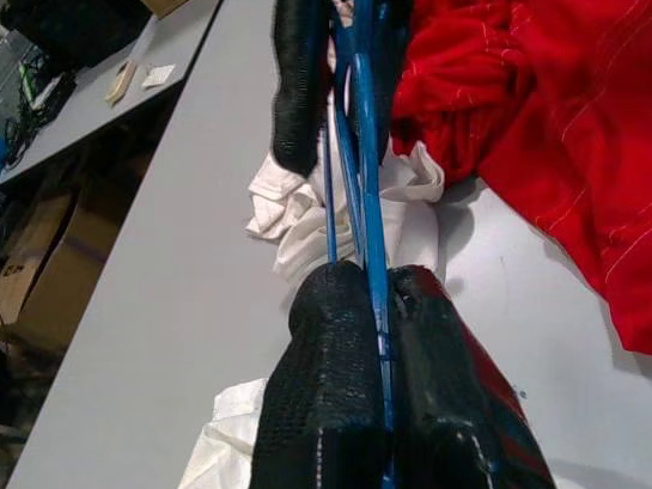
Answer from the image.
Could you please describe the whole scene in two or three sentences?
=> A gripper with dark, textured fingers and blue parts reaches over a pale grey tabletop. Crumpled white fabric lies beneath it, and a large piece of red fabric with light stitching is spread out on the right. On the left, beyond the table edge, there are a cardboard box, some cables and another pale surface with small items on it.
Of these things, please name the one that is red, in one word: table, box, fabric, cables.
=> Fabric
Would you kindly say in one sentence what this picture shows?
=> The picture shows a dark and blue gripper above a pale table with crumpled white cloth and red cloth on it.
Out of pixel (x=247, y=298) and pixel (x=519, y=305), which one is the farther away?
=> Farther: pixel (x=247, y=298)
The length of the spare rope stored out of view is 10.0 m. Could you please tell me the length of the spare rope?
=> The spare rope is 10.0 m long.
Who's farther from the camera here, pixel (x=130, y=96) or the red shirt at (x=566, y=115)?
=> Pixel (x=130, y=96), it's more distant.
